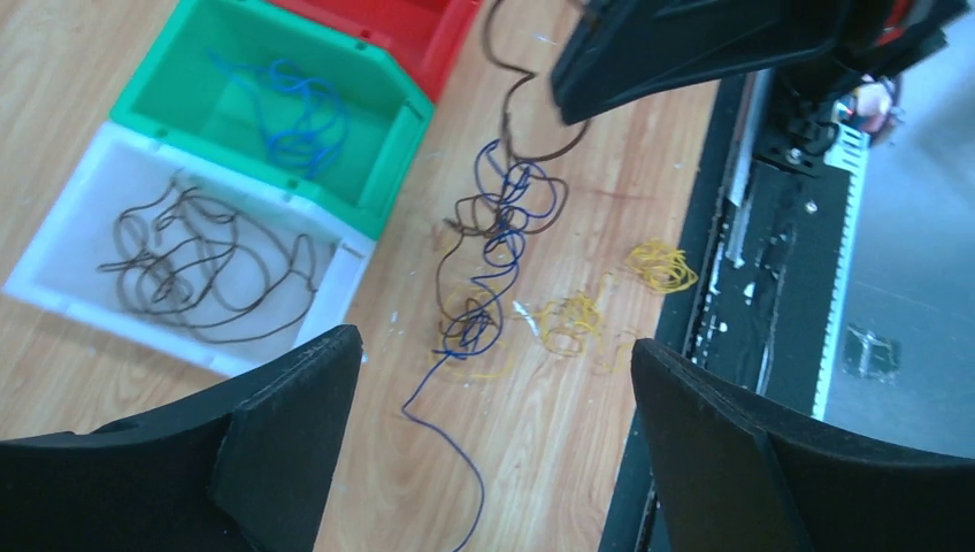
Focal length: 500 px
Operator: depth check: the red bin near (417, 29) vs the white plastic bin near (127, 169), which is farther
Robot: the red bin
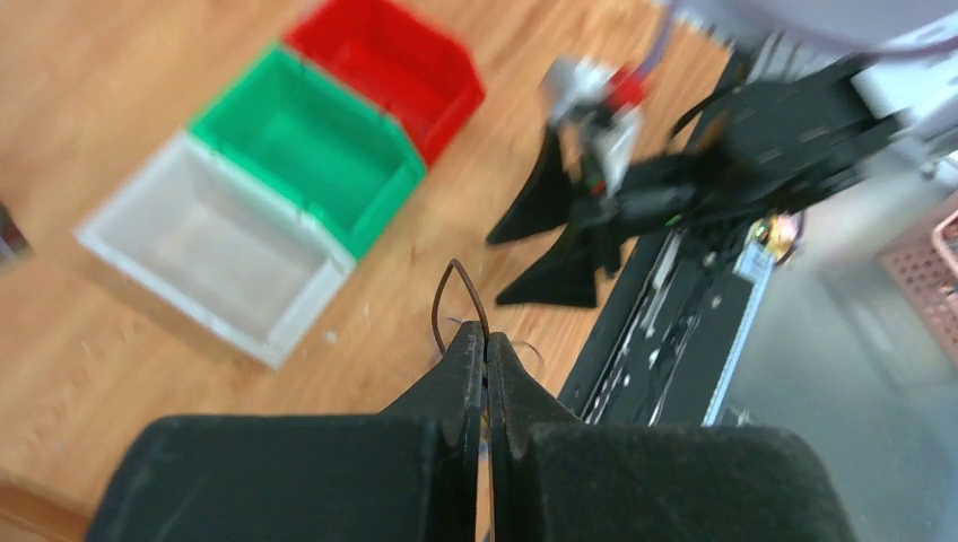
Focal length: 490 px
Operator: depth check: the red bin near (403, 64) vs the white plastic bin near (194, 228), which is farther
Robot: the red bin
